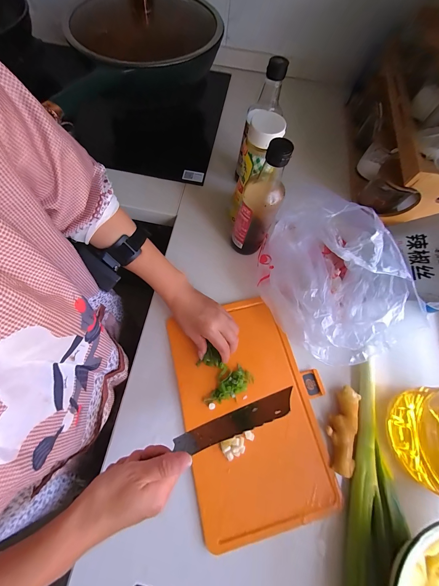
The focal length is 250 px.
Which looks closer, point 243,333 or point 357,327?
point 357,327

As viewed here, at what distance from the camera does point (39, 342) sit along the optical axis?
196 millimetres

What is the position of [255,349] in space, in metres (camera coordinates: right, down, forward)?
(0.061, 0.094, 0.473)

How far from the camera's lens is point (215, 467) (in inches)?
16.24

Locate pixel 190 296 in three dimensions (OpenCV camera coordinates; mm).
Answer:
(-50, 1, 405)

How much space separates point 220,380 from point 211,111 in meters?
0.684

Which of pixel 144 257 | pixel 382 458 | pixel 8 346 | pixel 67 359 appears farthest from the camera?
pixel 382 458

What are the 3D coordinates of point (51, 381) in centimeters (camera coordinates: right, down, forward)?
(-15.2, 7.7, 23.0)

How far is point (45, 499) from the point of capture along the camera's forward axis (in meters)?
0.390

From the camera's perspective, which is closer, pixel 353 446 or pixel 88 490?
pixel 88 490

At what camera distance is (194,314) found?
0.393m

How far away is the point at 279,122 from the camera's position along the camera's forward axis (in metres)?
0.347

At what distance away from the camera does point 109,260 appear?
0.356 meters

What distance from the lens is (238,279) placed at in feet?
1.656

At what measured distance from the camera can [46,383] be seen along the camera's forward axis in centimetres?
22.2

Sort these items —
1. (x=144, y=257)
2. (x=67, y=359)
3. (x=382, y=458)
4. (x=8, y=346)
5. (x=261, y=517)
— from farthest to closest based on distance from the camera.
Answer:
(x=382, y=458), (x=261, y=517), (x=144, y=257), (x=67, y=359), (x=8, y=346)

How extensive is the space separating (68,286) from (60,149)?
13.1 centimetres

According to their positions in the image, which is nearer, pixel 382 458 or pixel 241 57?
pixel 382 458

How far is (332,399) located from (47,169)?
517 millimetres

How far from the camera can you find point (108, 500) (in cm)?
26.4

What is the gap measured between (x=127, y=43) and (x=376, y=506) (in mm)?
898

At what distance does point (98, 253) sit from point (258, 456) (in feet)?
1.264

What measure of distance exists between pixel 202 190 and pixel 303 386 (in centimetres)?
44.6
